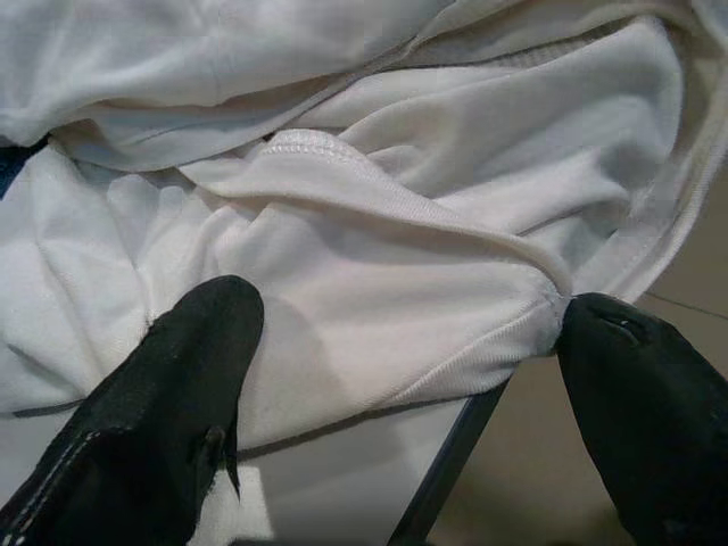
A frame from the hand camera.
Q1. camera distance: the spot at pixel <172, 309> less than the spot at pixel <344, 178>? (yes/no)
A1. Yes.

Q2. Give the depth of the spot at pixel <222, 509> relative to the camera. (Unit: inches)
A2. About 3.8 inches.

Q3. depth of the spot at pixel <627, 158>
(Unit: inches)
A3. About 4.3 inches.

